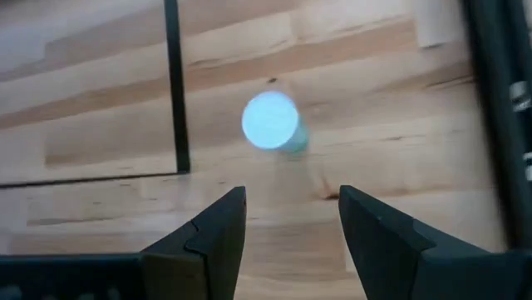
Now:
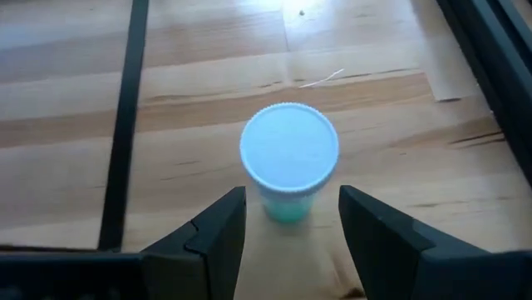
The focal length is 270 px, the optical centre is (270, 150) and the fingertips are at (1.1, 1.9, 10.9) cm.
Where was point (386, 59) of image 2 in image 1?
[380, 8]
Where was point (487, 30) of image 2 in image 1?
out of view
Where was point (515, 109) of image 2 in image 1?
[481, 57]
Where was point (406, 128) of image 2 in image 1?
[389, 75]
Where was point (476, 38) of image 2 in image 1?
out of view
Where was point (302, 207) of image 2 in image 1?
[298, 142]
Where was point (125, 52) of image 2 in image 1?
[166, 24]
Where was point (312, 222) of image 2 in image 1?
[309, 150]
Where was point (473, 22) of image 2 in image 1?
out of view
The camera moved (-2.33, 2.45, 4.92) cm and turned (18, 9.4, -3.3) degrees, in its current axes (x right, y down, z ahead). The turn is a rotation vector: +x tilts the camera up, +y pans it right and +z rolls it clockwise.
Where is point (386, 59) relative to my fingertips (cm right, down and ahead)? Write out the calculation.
Match in image 1: (380, 8)
Lens distortion: small
With the camera's turn undone = (380, 8) rotated by (-18, -9.4, 3.3) degrees = (328, 112)
Disparity in x = 328 - 386 = -58 px
Pixels from centre = 328 - 270 = 58 px
Depth = (focal length * move right - pixels from centre * move ahead) / disparity = (270 * (-2.33) - 58 * 4.92) / (-58) = (-629.1 - 285.36) / (-58) = -914.46 / (-58) = 15.8 cm
Right of the camera = (x - centre x) * depth / focal length = (386 - 270) * 15.8 / 270 = 6.8 cm
Down from the camera = (y - centre y) * depth / focal length = (59 - 150) * 15.8 / 270 = -5.3 cm
Offset = (right, down, depth) - fingertips = (6.8, -5.3, 15.8) - (1.1, 1.9, 10.9) = (5.7, -7.2, 4.9) cm
Would closing now pinch that exact spot? no
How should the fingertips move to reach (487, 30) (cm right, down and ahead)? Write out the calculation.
Match in image 1: out of view, so can't triangulate
Depth: about 14.2 cm
Right of the camera = (x - centre x) * depth / focal length = (487 - 270) * 14.2 / 270 = 11.4 cm
Down from the camera = (y - centre y) * depth / focal length = (30 - 150) * 14.2 / 270 = -6.3 cm
Offset = (right, down, depth) - fingertips = (11.4, -6.3, 14.2) - (1.1, 1.9, 10.9) = (10.3, -8.2, 3.3) cm
Would closing now pinch that exact spot? no
